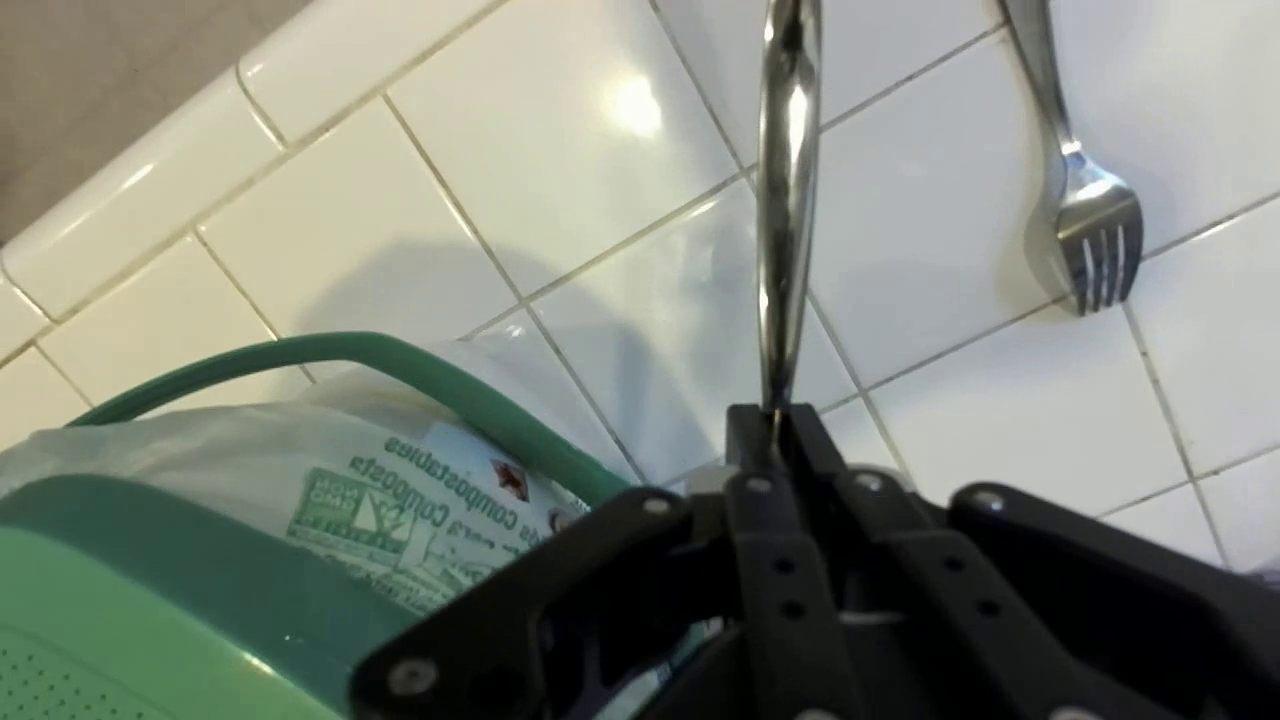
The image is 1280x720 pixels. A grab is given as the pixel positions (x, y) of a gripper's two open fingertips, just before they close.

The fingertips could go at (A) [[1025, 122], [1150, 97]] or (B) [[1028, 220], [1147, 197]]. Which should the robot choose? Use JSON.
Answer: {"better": "B", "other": "misses"}

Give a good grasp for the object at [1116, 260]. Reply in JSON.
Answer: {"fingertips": [[1020, 244], [1157, 209]]}

